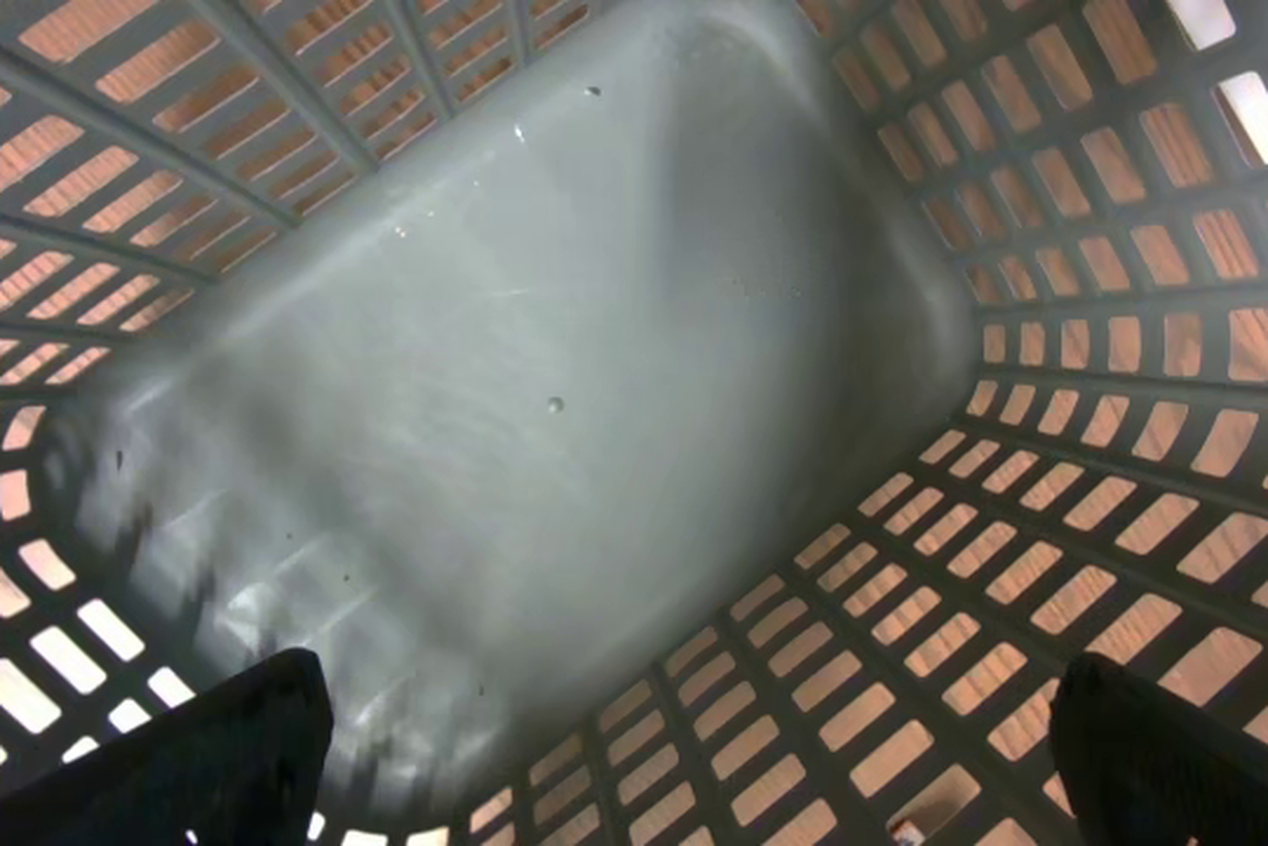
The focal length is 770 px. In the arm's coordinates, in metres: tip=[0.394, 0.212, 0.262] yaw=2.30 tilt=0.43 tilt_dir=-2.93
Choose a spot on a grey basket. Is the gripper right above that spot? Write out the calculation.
Grey basket: pixel (1151, 508)
Spot straight below the gripper: (556, 450)
Error right in the image ~ 0.185 m
Error up in the image ~ -0.006 m
Image right, in the arm's axes = (cos(yaw), sin(yaw)) = (cos(2.30), sin(2.30)) = (-0.666, 0.746)
Image up, in the arm's axes = (-sin(yaw), cos(yaw)) = (-0.746, -0.666)
Move = error right * image right + error up * image up = 0.185 * (-0.666, 0.746) + (-0.006) * (-0.746, -0.666) = (-0.119, 0.142) m
Target = tip + move = (0.394, 0.212) + (-0.119, 0.142) = (0.275, 0.354) m
Length of the move = sqrt((-0.119)**2 + 0.142**2) = 0.185 m
Lined up (within 0.02 m)? 0.185 >= 0.02, so no
